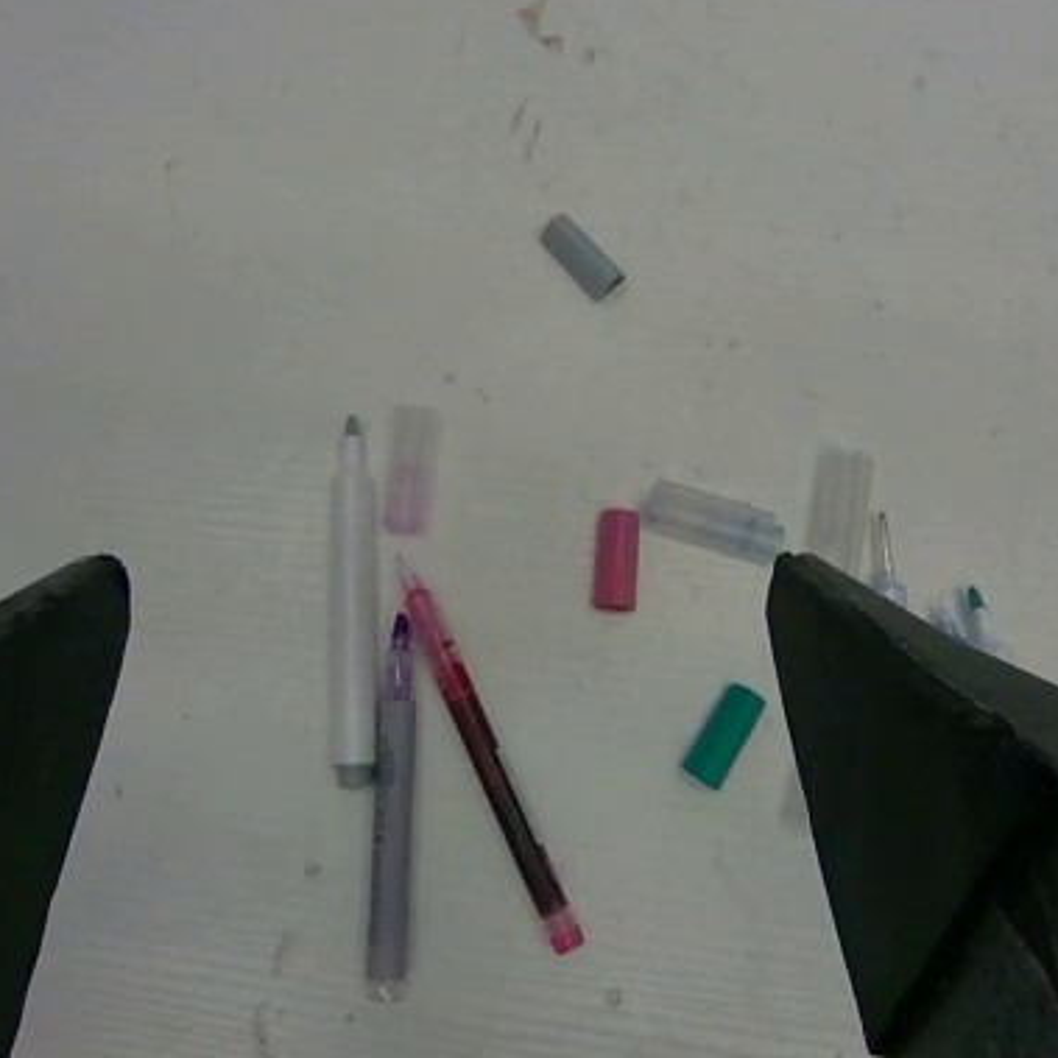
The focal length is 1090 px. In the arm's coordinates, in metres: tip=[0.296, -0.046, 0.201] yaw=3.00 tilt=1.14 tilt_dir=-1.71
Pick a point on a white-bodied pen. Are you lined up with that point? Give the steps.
White-bodied pen: at (353, 492)
Going straight down, the gripper lands at: (486, 662)
Offset right in the picture ≈ -0.042 m
Offset up in the picture ≈ 0.051 m
Picture right, in the arm's axes = (cos(yaw), sin(yaw)) = (cos(3.00), sin(3.00)) = (-0.990, 0.141)
Picture up, in the arm's axes = (-sin(yaw), cos(yaw)) = (-0.141, -0.990)
Move = offset right × picture right + offset up × picture up = -0.042 × (-0.990, 0.141) + 0.051 × (-0.141, -0.990) = (0.034, -0.056) m
Goal = tip + move = (0.296, -0.046) + (0.034, -0.056) = (0.330, -0.102) m
Length of the move = √(0.034² + (-0.056)²) = 0.066 m
Lined up (within 0.02 m)? 0.066 ≥ 0.02, so no
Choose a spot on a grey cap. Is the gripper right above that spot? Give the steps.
Grey cap: at (570, 247)
Going straight down, the gripper lands at: (486, 662)
Offset right in the picture ≈ 0.027 m
Offset up in the picture ≈ 0.135 m
Picture right, in the arm's axes = (cos(yaw), sin(yaw)) = (cos(3.00), sin(3.00)) = (-0.990, 0.141)
Picture up, in the arm's axes = (-sin(yaw), cos(yaw)) = (-0.141, -0.990)
Move = offset right × picture right + offset up × picture up = 0.027 × (-0.990, 0.141) + 0.135 × (-0.141, -0.990) = (-0.046, -0.130) m
Goal = tip + move = (0.296, -0.046) + (-0.046, -0.130) = (0.250, -0.176) m
Length of the move = √((-0.046)² + (-0.130)²) = 0.138 m
Lined up (within 0.02 m)? 0.138 ≥ 0.02, so no
